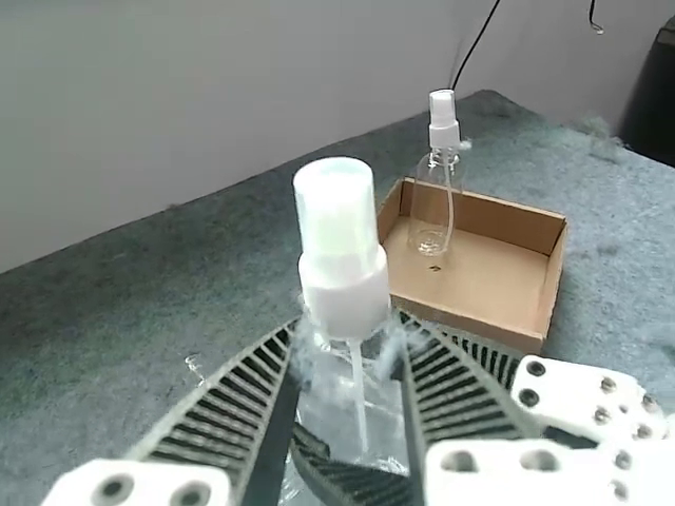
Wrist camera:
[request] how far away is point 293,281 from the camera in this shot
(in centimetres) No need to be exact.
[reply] 43 cm
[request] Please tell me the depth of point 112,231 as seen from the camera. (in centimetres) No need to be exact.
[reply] 49 cm
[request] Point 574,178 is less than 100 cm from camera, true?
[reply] Yep
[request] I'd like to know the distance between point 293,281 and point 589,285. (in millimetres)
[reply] 262 mm
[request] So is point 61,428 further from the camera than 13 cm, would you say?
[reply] Yep
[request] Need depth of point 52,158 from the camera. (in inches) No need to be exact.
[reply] 16 in
